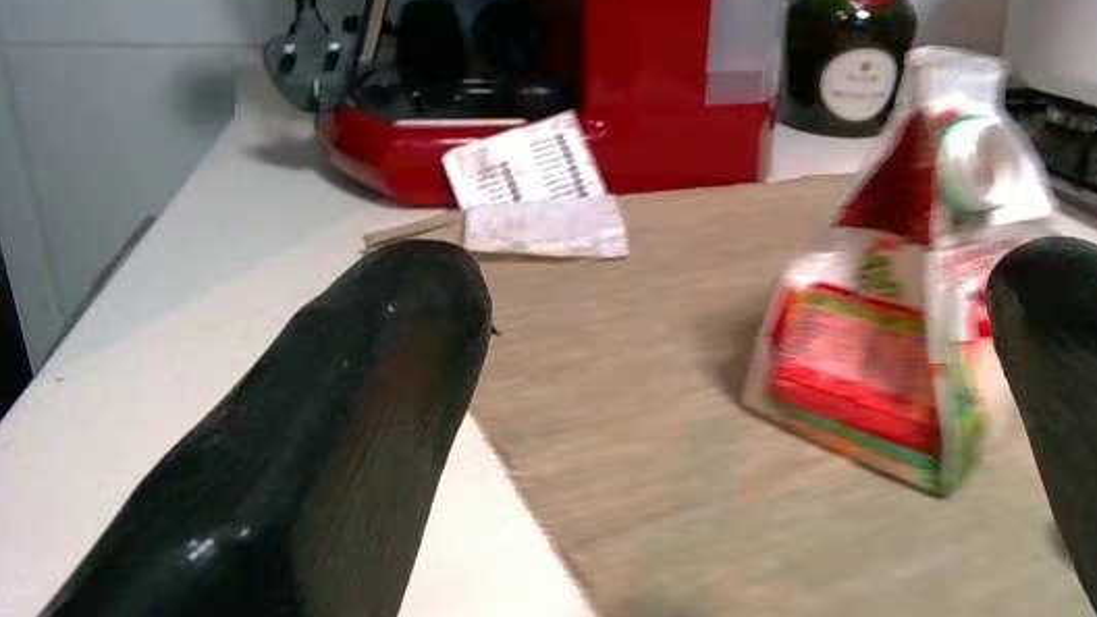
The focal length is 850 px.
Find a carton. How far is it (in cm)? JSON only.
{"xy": [902, 308], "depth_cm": 24.4}
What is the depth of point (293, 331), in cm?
7.4
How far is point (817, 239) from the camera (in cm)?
25.8
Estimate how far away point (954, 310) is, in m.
0.240
